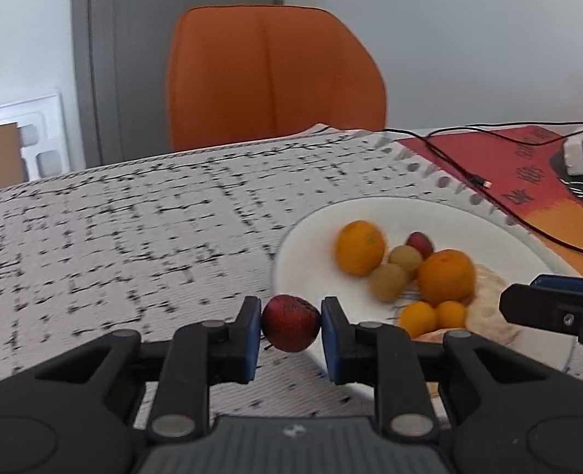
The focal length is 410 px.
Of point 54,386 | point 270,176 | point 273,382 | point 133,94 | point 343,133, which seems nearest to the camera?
point 54,386

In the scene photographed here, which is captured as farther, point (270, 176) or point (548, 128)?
point (548, 128)

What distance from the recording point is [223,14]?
26.24 inches

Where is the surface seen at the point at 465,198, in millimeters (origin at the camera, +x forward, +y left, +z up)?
(400, -183, 38)

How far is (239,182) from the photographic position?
0.399 m

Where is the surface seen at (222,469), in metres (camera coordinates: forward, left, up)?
(0.051, 0.010, -0.034)

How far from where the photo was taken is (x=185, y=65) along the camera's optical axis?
23.61 inches

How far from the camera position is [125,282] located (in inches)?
10.76

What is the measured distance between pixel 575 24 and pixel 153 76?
1.449 meters

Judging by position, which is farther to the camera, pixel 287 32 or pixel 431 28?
pixel 431 28

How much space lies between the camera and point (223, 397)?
0.693ft

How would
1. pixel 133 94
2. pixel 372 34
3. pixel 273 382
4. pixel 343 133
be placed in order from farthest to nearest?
pixel 133 94
pixel 372 34
pixel 343 133
pixel 273 382

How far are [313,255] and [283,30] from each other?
630 mm

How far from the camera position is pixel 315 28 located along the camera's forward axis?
76.4cm

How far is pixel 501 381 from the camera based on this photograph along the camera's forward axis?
0.079 metres

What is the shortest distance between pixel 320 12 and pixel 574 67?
567 mm

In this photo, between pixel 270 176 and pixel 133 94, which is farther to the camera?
pixel 133 94

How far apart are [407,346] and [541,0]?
3.067ft

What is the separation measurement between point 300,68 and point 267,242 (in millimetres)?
564

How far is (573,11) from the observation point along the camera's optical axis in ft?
1.960

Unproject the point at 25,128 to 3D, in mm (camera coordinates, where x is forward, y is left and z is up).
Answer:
(1289, 1029, 399)

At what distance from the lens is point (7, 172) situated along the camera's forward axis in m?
1.289

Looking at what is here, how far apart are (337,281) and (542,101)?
77.7cm
